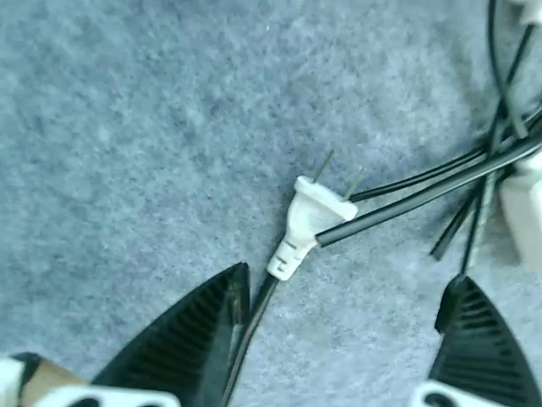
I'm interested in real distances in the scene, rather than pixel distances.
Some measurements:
Question: From pixel 175,294, how far is pixel 373,68?
Answer: 0.110 metres

Question: Taking 0.3 metres as the threshold, is pixel 175,294 beyond it from the camera?
Answer: No

Question: From where this photo was taken, how far away is pixel 58,169?
Answer: 0.121 metres

Question: Estimate the camera's range to pixel 218,67.
Answer: 0.126 metres

Question: Does pixel 240,280 lie farther from the camera than pixel 373,68?
Answer: No

Question: Between pixel 118,216 and pixel 58,169, what's the distance?
Answer: 0.023 metres

